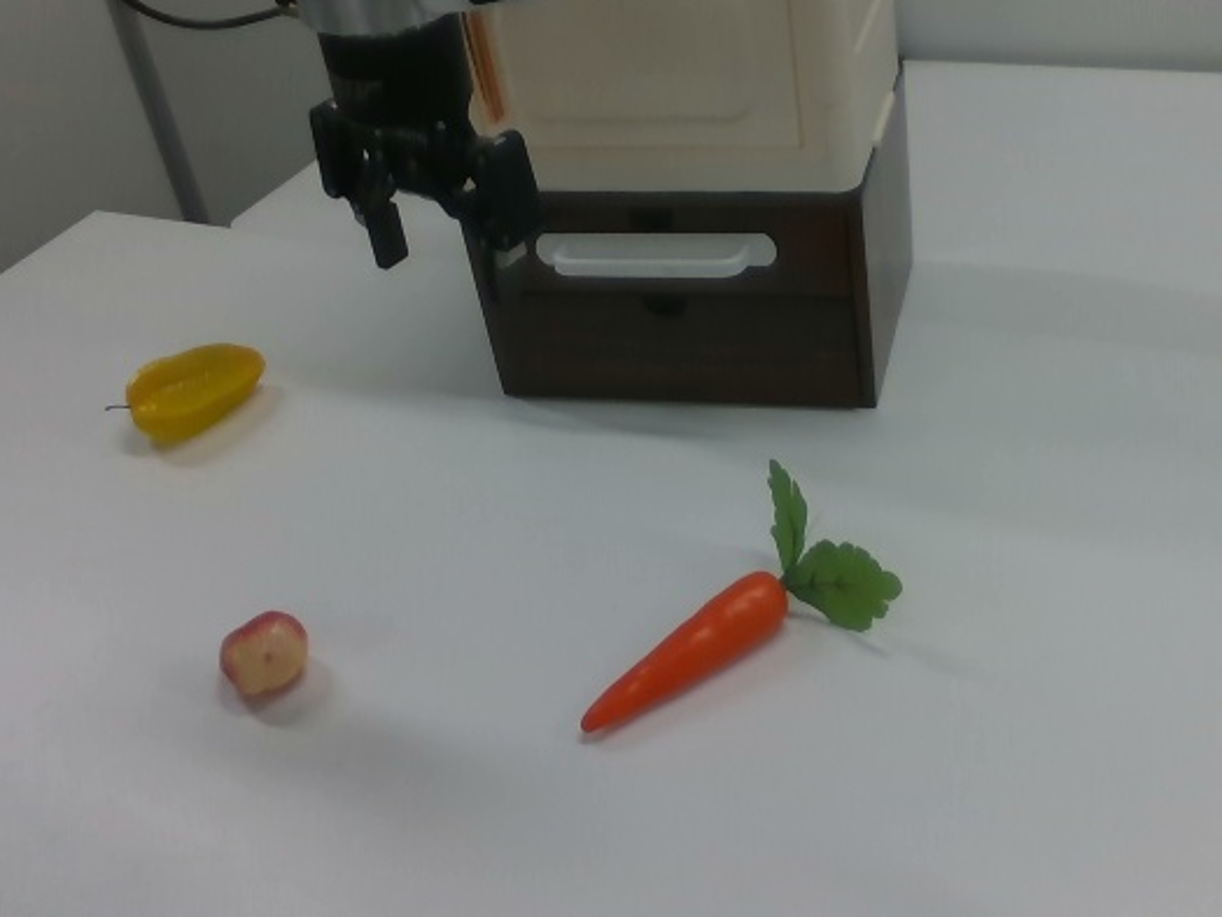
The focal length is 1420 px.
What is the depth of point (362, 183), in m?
0.82
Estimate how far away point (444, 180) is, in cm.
78.1
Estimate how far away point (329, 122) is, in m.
0.81
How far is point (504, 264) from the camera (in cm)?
79.8
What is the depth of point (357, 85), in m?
0.74
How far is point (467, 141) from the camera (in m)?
0.77
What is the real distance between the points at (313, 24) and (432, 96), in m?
0.07
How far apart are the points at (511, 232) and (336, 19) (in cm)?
14.2
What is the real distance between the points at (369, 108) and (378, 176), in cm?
6.5
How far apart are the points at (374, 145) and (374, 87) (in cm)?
6.7
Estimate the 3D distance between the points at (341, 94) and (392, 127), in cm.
3.3
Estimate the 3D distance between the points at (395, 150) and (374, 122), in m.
0.04
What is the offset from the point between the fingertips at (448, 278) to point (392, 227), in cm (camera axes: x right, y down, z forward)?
-3.6, -3.2, 1.2
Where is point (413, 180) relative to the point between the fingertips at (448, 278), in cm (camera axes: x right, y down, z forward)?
-1.1, -5.3, -4.9
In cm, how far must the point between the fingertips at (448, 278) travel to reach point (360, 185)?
7.5
